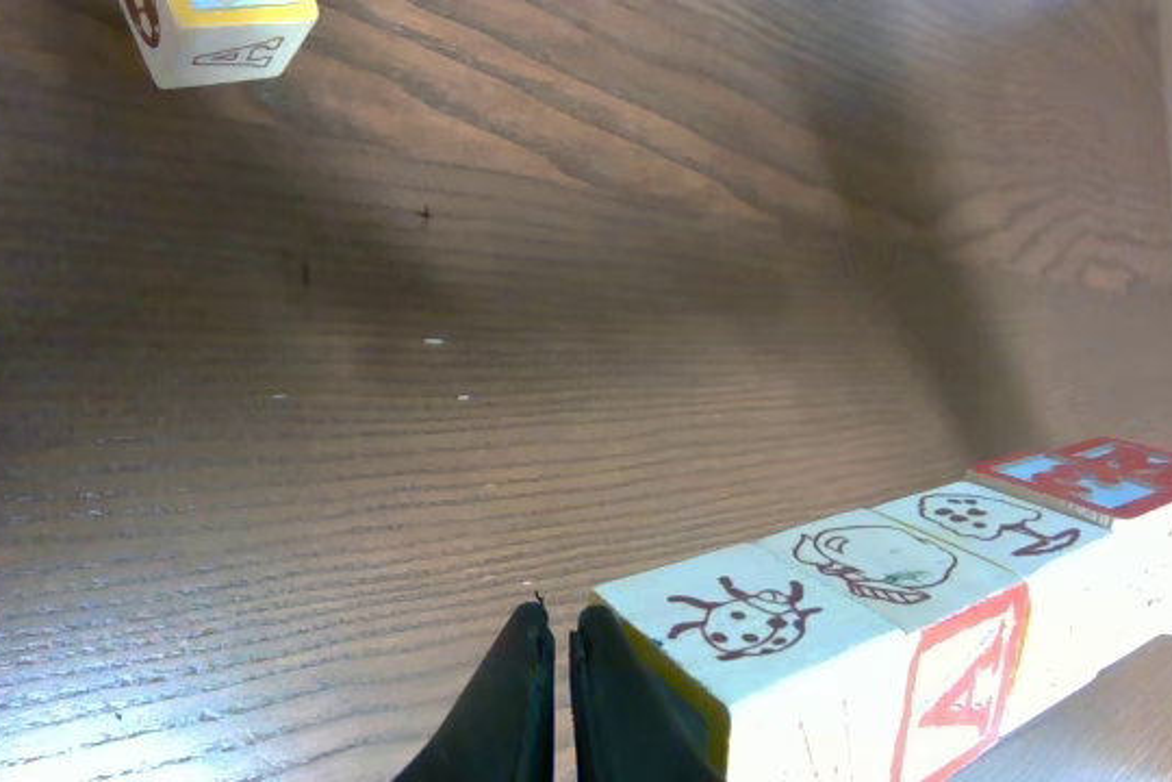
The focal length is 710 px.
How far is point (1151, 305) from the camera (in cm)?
63.9
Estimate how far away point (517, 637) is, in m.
0.082
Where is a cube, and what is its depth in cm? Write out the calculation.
Location: (215, 42)
Edges: (137, 44), (300, 44)
Size in pixels = 300 − 137 = 163 px
Actual size ≈ 3.4 cm
Depth = focal length × actual size ÷ size in pixels = 710 × 3.4 ÷ 163 = 14.8 cm
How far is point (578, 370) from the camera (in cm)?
22.8
